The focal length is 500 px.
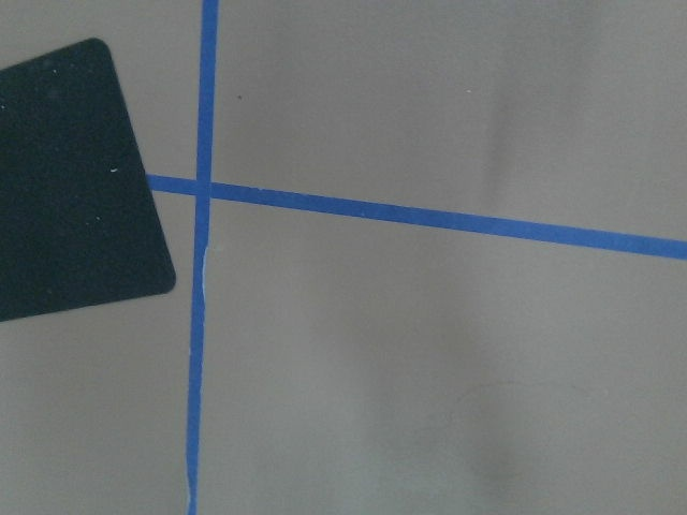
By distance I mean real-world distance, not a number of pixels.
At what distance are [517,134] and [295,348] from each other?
18.6 cm

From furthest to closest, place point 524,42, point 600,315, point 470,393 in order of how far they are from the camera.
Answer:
point 470,393, point 600,315, point 524,42

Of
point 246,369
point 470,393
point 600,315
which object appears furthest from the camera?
point 246,369

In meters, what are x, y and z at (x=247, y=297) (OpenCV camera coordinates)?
(-0.063, 0.027, 0.321)

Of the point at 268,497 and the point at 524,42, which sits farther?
the point at 268,497

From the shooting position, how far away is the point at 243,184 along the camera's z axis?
11.94 inches

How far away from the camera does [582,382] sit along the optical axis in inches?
11.49

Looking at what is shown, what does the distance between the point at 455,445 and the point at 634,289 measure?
14.4 cm

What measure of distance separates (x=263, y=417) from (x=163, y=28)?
0.255 m

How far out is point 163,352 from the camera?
1.129ft

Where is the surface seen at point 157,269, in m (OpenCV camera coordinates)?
(-0.124, 0.009, 0.328)

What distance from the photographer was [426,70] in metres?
0.267

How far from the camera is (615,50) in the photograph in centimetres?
24.7

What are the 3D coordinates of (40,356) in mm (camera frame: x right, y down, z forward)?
(-225, 75, 367)

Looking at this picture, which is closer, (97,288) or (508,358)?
(508,358)

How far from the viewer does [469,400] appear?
1.012ft

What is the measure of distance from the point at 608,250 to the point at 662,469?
0.142 meters

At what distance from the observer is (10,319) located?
0.363 metres

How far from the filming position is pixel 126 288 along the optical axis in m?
0.336

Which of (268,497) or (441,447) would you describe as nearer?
(441,447)

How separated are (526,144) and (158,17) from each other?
22.3 cm

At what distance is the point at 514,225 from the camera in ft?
0.911
